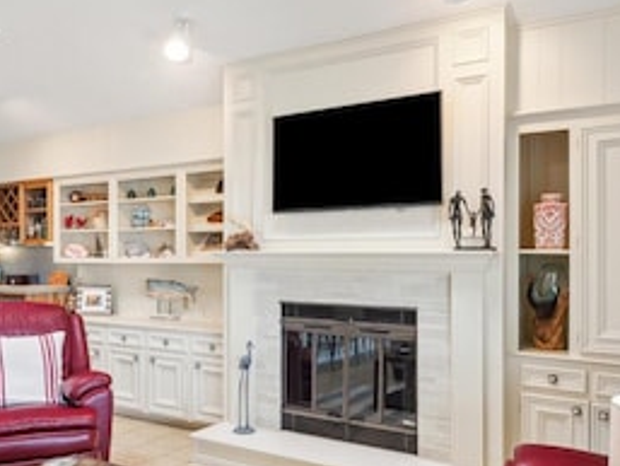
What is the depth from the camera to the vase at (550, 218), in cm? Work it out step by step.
Opposite edges: (551, 192), (550, 250)
True span across the view ≈ 31.1 cm
Span in the image = √((551 - 550)² + (250 - 192)²) = 58 px
Focal length ≈ 660 px
Distance = focal length × true span / span in the image = 660 × 31.1 / 58 = 353.9 cm
